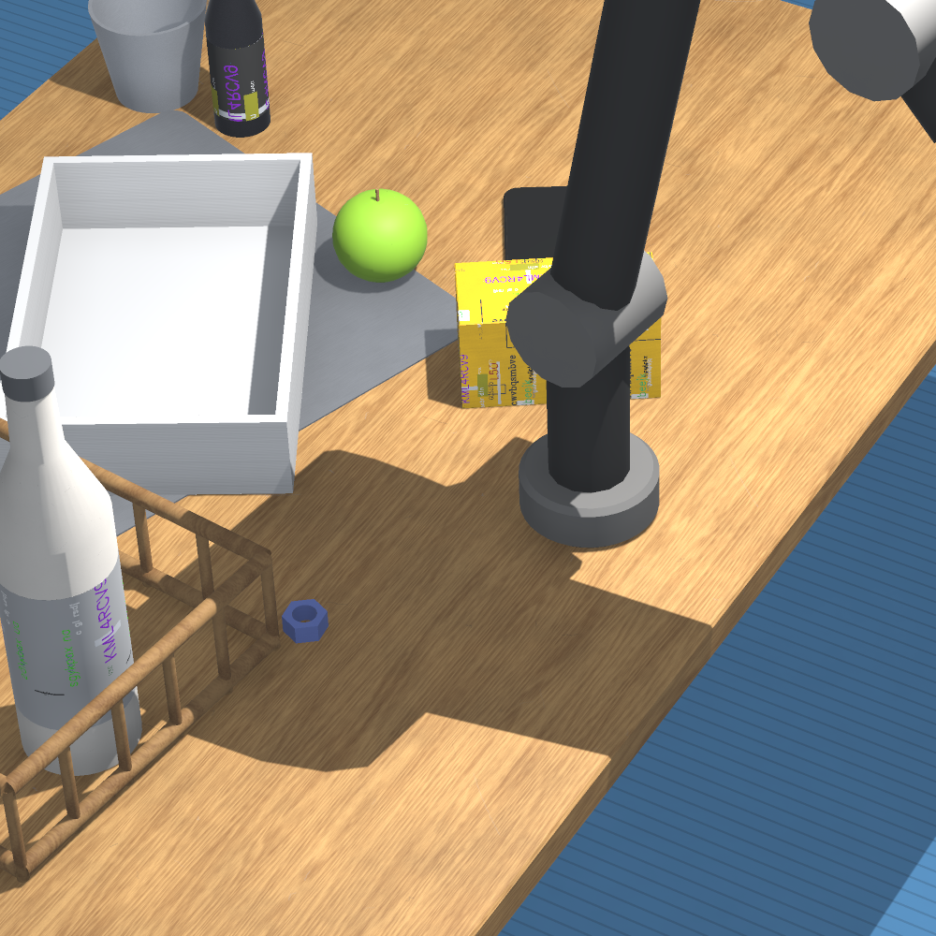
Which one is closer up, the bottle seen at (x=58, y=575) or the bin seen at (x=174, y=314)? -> bottle
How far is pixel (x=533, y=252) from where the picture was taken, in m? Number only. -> 2.50
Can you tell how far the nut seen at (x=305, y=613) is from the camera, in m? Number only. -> 2.23
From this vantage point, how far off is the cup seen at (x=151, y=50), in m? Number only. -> 2.61
